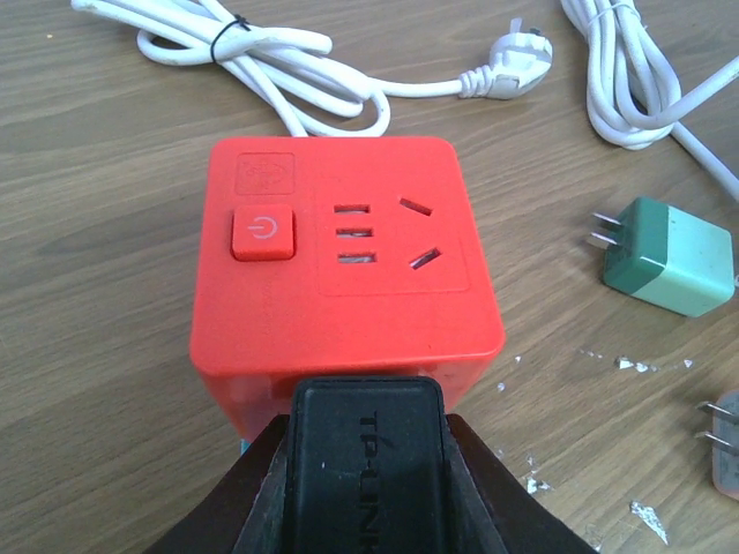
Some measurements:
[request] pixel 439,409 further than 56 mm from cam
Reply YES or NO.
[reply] YES
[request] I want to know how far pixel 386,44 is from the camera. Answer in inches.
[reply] approximately 11.0 in
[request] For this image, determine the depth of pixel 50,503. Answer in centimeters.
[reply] approximately 14.0 cm
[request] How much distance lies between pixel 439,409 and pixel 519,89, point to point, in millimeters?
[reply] approximately 233 mm
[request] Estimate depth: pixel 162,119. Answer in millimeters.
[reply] approximately 224 mm
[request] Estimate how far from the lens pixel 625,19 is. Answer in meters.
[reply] approximately 0.279 m
